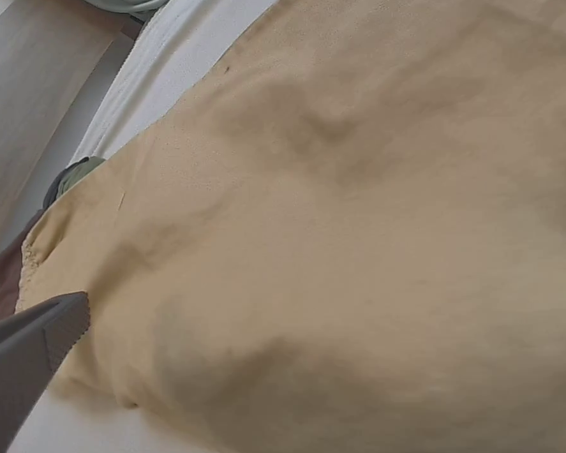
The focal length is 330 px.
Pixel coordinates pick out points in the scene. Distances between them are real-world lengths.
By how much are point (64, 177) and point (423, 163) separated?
524mm

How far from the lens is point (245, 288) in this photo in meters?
0.10

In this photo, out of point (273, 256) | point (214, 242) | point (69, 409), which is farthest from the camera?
point (69, 409)

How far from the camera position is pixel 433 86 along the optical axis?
0.09 meters

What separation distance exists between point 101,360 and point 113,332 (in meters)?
0.02

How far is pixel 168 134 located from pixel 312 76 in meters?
0.09

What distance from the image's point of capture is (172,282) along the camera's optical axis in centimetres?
11.8

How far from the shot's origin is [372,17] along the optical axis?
115mm

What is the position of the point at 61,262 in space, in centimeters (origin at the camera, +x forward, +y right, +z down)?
(25.3, -18.7, 4.1)

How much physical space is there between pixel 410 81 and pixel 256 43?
0.15 meters

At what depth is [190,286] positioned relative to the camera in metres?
0.11

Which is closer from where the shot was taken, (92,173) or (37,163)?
(92,173)

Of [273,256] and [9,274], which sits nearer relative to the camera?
[273,256]

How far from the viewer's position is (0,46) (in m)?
0.70

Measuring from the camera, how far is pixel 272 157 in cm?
11.8

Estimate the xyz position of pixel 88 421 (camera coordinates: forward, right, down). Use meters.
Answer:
(0.194, -0.123, 0.140)

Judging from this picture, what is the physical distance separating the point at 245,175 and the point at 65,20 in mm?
1252

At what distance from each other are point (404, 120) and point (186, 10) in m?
0.66

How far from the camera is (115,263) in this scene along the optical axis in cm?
14.5

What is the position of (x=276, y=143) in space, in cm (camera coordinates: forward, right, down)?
(11.9, -0.2, -3.0)

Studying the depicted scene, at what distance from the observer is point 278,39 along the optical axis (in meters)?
0.18

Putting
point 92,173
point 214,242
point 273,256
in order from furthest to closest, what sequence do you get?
point 92,173, point 214,242, point 273,256

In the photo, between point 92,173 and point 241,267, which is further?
point 92,173
